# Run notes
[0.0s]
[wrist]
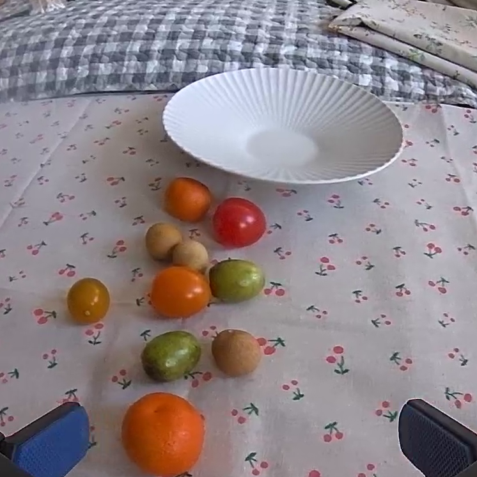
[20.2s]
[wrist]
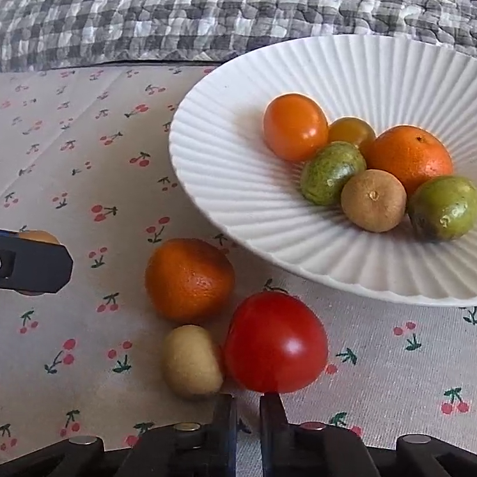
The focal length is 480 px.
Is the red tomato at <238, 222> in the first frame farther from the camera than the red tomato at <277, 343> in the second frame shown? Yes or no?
Yes
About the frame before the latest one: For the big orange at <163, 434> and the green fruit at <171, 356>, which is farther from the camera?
The green fruit
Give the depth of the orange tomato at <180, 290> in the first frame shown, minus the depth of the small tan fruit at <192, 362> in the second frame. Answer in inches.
4.8 in
